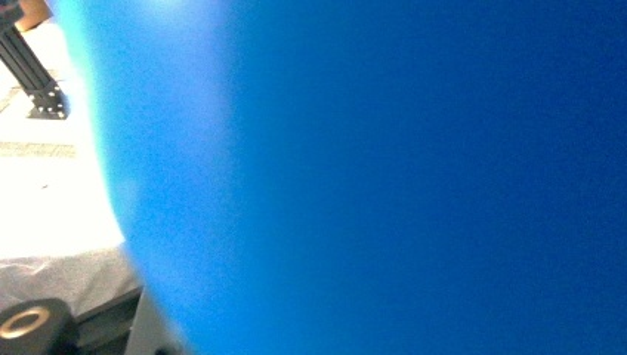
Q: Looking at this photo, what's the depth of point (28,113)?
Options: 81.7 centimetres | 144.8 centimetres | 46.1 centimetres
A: 144.8 centimetres
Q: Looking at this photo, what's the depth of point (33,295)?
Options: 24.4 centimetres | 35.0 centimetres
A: 35.0 centimetres
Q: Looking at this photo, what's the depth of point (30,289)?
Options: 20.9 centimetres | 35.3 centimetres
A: 35.3 centimetres
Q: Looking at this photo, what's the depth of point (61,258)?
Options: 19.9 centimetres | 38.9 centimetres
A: 38.9 centimetres
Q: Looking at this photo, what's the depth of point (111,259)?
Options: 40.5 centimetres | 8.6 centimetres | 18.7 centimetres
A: 40.5 centimetres
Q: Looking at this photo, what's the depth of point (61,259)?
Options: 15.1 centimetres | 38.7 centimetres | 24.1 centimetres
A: 38.7 centimetres
